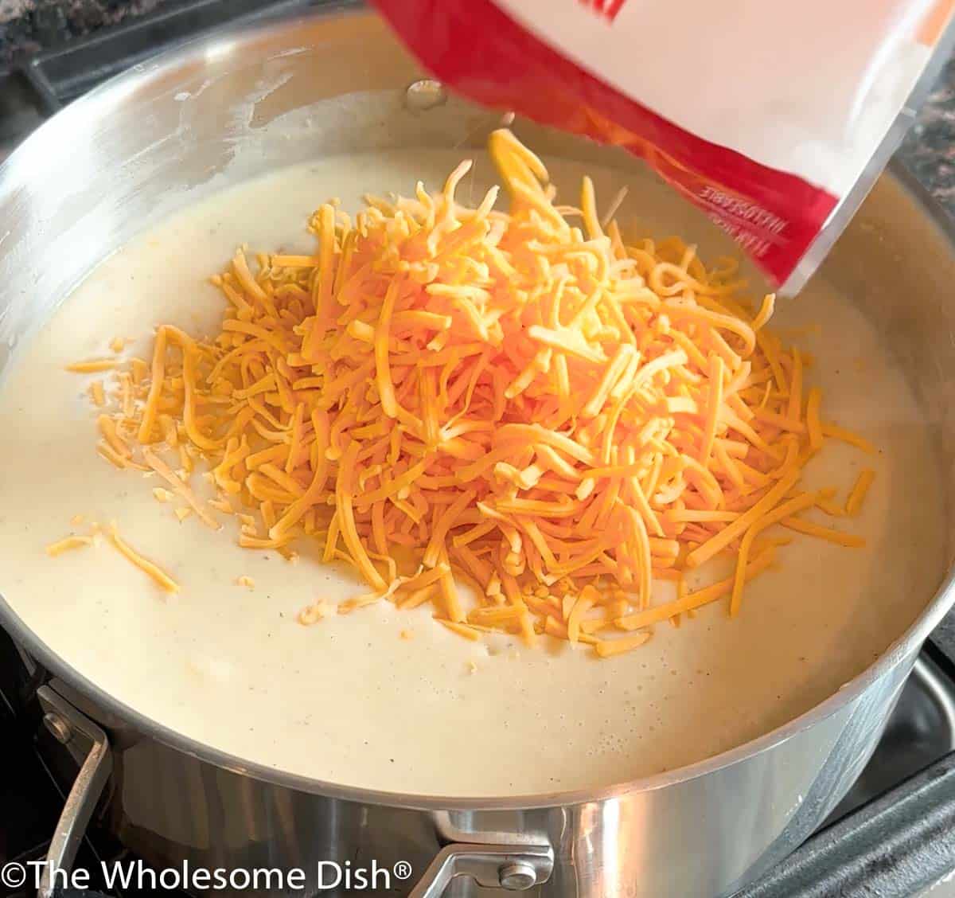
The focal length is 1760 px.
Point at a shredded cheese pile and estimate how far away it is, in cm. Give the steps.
Pixel: (491, 411)
Edges: (78, 365), (869, 474)
Size in pixels = sqrt((869 - 78)^2 + (474 - 365)^2) = 798 px
Real size ≈ 22.0 cm
Distance from the camera = focal length * real size / size in pixels = 1760 * 22.0 / 798 = 48.5 cm
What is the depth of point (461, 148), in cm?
61.7
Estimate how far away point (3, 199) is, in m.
0.52
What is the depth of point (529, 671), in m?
0.47
